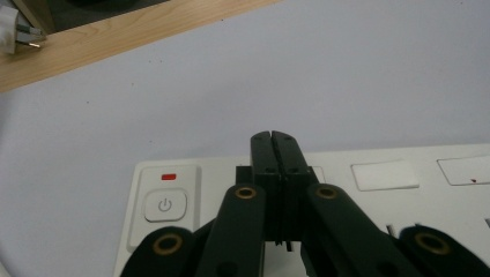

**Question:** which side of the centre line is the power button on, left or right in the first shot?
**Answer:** left

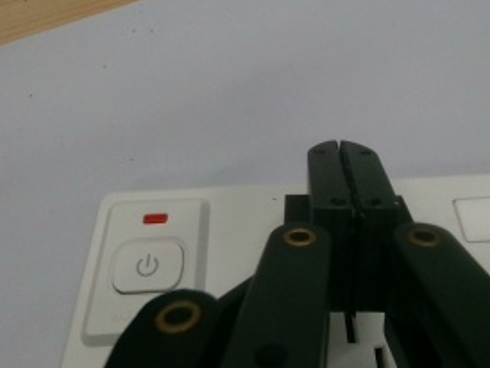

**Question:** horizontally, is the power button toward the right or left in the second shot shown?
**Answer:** left

